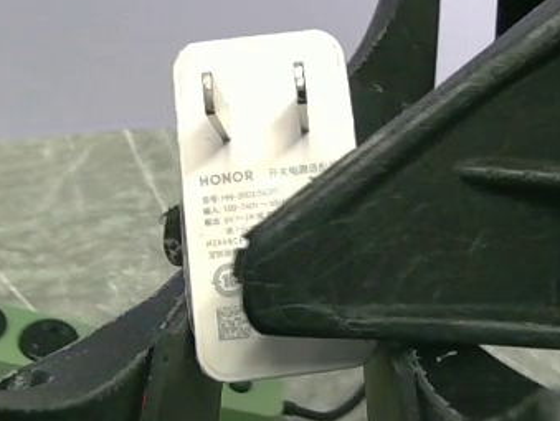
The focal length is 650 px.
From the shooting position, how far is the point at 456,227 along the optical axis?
0.088 m

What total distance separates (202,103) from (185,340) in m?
0.035

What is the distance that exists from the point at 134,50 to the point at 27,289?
29.1 centimetres

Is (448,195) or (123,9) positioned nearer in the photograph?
(448,195)

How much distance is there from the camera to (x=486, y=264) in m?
0.089

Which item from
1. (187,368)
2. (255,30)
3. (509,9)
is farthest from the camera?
(255,30)

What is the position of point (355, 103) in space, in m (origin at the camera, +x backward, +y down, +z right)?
(-0.179, -0.030, 0.021)

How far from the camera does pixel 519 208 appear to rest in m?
0.089

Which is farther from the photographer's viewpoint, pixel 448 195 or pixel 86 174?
pixel 86 174

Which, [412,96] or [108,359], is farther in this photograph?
[412,96]

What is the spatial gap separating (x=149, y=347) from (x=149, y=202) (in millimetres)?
554

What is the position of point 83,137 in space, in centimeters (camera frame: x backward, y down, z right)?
(-68.0, -7.5, -20.2)

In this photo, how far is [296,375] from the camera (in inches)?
3.11

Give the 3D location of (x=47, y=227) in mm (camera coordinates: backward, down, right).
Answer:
(-552, 13, -193)

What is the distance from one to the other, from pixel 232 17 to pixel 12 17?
0.243 m

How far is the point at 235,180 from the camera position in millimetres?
99

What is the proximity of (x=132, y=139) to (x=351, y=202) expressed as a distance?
650mm

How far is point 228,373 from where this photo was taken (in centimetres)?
8.0

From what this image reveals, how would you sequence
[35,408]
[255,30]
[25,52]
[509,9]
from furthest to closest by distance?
[255,30] → [25,52] → [509,9] → [35,408]

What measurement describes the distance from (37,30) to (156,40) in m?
0.128

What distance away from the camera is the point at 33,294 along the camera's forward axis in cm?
48.7

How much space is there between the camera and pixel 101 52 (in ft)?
2.132

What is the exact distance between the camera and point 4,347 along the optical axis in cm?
40.6
